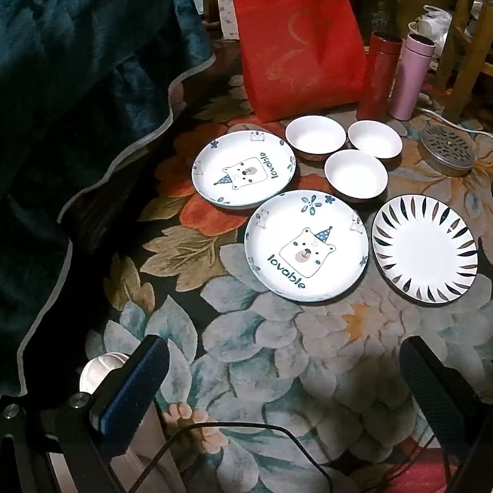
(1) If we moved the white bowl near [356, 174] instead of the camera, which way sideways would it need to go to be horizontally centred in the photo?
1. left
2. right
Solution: 1. left
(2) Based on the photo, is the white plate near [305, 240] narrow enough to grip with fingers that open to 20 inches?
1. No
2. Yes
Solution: 2. Yes
